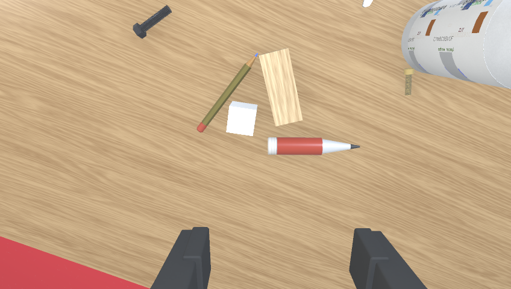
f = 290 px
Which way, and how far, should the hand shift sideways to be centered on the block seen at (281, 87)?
right by 1.5 cm

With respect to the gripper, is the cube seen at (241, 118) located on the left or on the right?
left

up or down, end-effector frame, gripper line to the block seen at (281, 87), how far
up by 3.7 cm

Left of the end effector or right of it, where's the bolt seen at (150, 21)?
left

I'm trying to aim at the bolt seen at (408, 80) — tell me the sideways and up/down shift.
right by 14.2 cm, up by 4.2 cm

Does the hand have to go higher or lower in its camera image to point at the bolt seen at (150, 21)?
up

